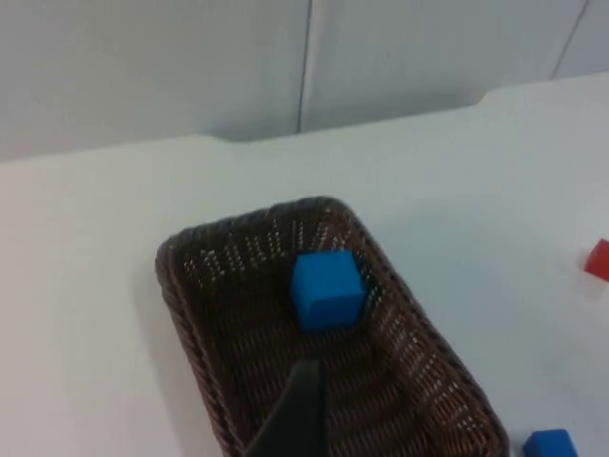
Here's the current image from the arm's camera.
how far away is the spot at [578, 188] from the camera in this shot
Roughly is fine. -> 0.72 m.
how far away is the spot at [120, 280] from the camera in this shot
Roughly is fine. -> 0.56 m.
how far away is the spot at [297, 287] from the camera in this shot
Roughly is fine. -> 0.52 m.
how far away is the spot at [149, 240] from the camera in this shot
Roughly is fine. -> 0.60 m.
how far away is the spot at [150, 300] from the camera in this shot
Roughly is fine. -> 0.55 m.
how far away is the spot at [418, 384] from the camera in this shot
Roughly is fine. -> 0.48 m.
